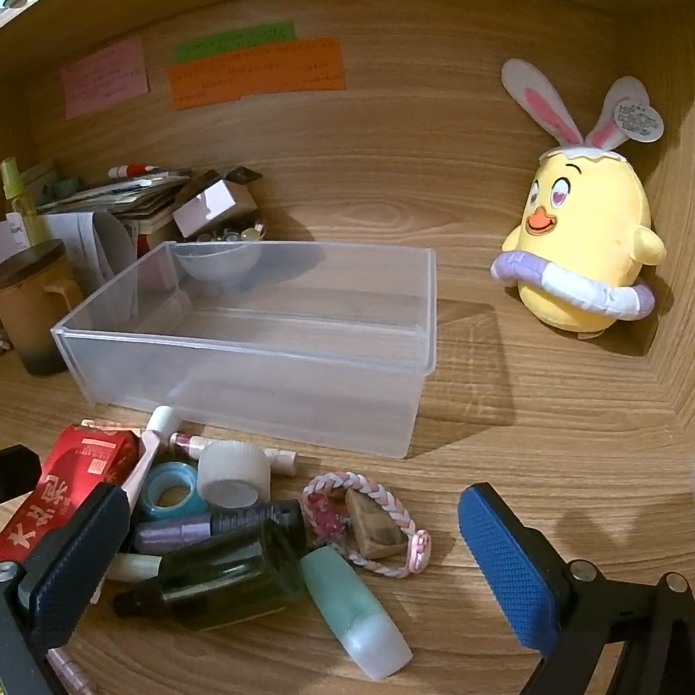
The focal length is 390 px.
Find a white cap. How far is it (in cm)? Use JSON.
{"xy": [233, 474], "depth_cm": 19.5}
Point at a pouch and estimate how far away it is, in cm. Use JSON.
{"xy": [72, 490], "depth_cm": 20.0}
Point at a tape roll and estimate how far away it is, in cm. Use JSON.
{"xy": [170, 490], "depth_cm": 22.3}
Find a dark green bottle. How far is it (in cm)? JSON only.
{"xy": [230, 578], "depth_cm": 14.3}
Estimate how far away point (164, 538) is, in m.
0.183
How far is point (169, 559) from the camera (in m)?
0.154
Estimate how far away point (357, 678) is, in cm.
13.2
